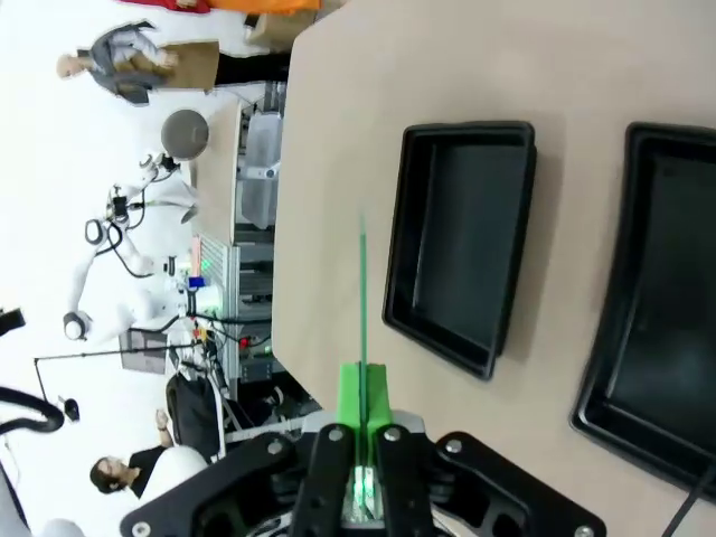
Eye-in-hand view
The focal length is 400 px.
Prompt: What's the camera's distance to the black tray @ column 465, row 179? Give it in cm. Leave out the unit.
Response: 33.1

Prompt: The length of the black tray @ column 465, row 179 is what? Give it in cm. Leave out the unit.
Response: 18.9

